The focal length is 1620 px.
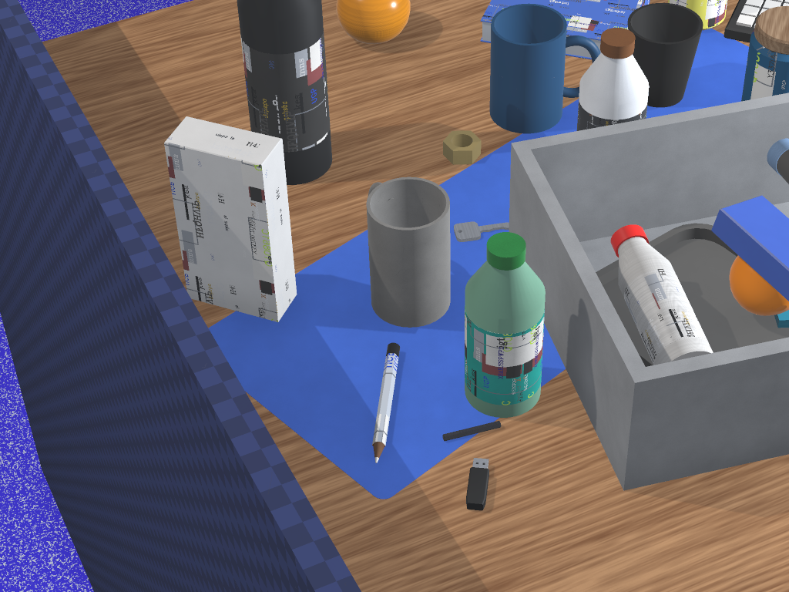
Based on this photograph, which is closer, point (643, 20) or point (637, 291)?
point (637, 291)

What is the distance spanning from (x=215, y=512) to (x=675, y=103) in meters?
0.827

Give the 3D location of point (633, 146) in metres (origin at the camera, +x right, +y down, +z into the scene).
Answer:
(0.209, -0.130, 1.415)

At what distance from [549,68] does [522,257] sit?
0.377m

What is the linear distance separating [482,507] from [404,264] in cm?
22.6

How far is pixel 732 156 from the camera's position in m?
1.452

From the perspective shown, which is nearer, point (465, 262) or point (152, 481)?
point (152, 481)

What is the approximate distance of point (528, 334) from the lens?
1.264 metres

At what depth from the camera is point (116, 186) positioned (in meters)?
1.017

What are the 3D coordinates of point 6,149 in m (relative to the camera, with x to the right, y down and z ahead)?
(-0.328, -0.124, 1.368)

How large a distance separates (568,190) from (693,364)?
0.939ft

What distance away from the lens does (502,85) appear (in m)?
1.575

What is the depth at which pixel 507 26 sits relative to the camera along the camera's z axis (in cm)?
159.2

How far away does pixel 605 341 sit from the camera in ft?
4.044

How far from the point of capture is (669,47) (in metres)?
1.566

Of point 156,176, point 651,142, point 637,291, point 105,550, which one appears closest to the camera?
point 637,291

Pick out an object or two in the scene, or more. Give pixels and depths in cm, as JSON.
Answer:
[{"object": "bottle", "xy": [504, 331], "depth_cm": 125.4}, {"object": "USB stick", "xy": [478, 484], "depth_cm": 125.7}]

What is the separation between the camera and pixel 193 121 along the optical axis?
1.339 meters
